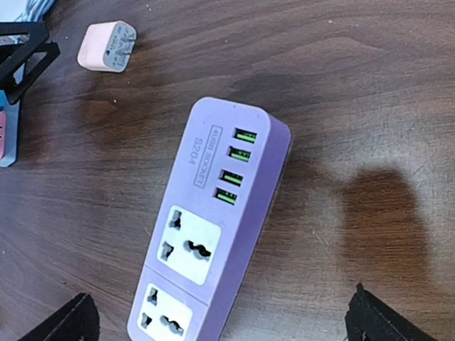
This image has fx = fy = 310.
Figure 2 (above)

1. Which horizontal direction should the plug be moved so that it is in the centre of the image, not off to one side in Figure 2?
right
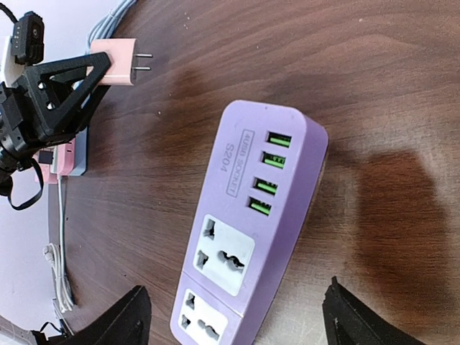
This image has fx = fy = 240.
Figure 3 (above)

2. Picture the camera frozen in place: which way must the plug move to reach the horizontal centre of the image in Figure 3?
right
